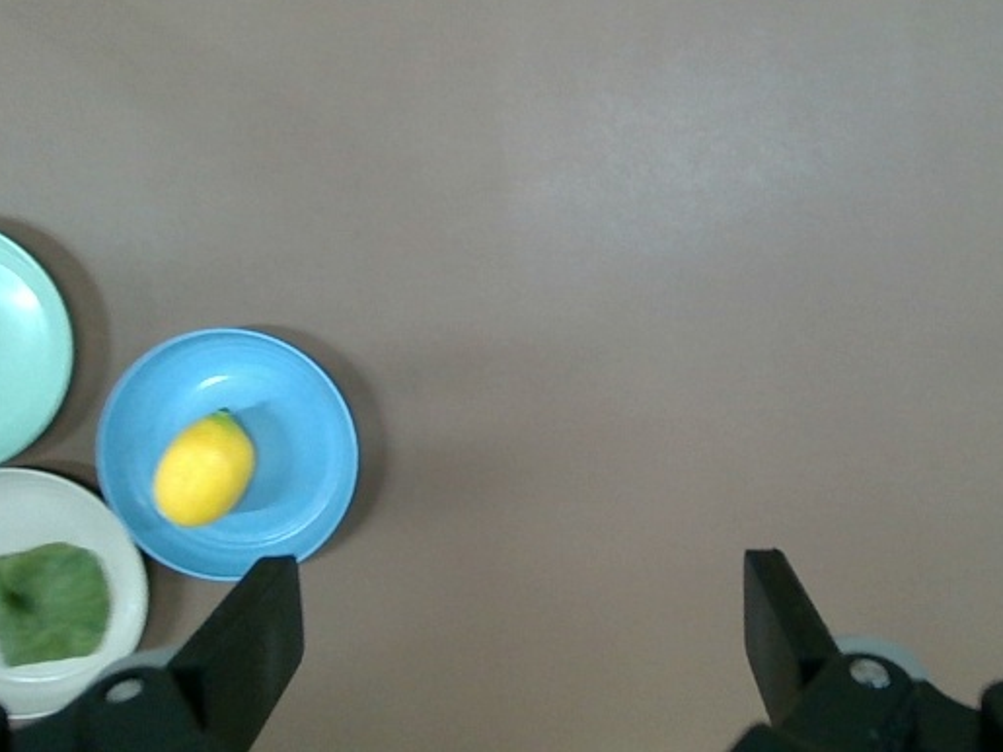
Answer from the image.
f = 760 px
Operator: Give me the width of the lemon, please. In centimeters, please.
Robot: 8.0
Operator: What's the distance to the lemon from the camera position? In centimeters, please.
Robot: 55.2
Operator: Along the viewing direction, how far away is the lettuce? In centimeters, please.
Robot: 60.2
